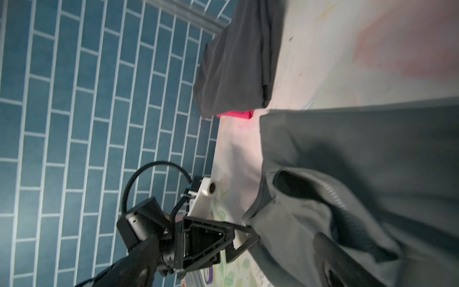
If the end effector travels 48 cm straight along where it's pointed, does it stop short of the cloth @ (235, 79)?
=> no
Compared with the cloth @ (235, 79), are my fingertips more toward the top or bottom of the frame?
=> bottom
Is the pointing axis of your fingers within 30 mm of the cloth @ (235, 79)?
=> no
